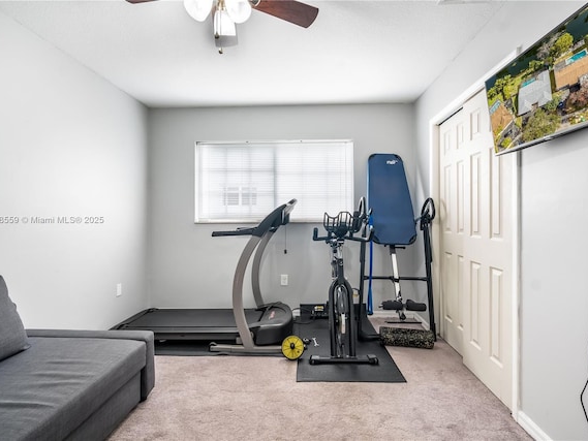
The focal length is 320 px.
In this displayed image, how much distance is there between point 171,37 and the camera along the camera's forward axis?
89.0 inches

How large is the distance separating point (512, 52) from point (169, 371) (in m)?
3.07

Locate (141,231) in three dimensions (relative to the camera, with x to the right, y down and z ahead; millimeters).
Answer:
(-1721, 127, 3628)

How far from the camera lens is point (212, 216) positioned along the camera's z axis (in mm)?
3779

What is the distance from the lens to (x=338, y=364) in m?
2.40

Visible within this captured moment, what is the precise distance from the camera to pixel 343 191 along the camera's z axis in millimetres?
3697

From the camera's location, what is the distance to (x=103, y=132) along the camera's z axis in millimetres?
2954

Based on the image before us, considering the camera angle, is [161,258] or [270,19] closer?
[270,19]

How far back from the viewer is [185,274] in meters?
3.75

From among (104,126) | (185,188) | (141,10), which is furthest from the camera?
(185,188)

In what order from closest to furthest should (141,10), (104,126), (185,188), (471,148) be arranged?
(141,10) → (471,148) → (104,126) → (185,188)

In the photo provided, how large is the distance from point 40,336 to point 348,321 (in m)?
1.98

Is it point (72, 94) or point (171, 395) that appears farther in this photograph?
point (72, 94)

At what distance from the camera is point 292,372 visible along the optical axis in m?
2.34

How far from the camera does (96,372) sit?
151 cm

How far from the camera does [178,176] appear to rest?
378 cm

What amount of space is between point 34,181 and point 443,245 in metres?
3.27

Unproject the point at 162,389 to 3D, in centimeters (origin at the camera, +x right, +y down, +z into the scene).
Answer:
(-87, 112, 212)

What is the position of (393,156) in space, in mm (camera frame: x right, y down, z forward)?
(1064, -687, 3379)

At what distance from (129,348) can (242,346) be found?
111 centimetres

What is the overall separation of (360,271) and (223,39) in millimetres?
2394

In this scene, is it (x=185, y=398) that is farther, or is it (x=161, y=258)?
(x=161, y=258)

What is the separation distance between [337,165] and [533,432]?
2.82m
